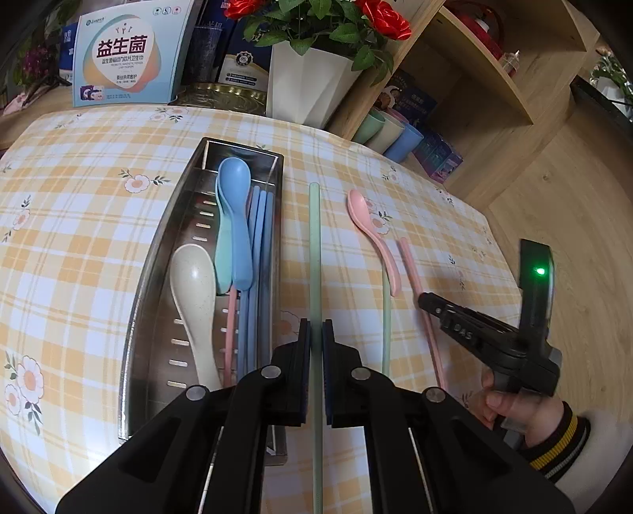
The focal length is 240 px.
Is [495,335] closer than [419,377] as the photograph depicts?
Yes

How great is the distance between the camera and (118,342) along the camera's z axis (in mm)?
128

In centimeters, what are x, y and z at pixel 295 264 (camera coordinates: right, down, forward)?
(-1.9, 0.1, 23.5)

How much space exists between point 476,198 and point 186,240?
73.8 centimetres

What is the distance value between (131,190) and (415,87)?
0.761 metres

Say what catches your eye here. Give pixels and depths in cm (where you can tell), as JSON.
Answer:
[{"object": "blue spoon", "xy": [237, 222], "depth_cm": 20.1}, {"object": "green chopstick", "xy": [315, 245], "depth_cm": 15.8}, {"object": "steel tray", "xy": [158, 245], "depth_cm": 14.3}, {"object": "cream spoon", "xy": [192, 301], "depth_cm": 16.0}, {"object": "table", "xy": [79, 190]}]

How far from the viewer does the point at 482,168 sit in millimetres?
532

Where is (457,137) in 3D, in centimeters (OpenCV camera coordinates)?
(45.4, -39.9, 60.3)

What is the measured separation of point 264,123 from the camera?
0.359 meters

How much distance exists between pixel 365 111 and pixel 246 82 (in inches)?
14.20

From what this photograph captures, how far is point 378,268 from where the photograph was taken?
0.922 ft

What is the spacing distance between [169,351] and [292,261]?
0.456ft

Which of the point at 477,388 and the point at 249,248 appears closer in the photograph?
the point at 249,248

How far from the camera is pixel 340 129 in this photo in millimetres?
417

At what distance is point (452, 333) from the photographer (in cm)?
16.8

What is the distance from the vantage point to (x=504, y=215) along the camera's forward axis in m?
0.570

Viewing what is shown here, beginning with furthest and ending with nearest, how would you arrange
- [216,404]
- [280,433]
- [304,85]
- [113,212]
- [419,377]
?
[304,85] → [419,377] → [113,212] → [280,433] → [216,404]

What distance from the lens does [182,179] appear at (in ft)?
0.594
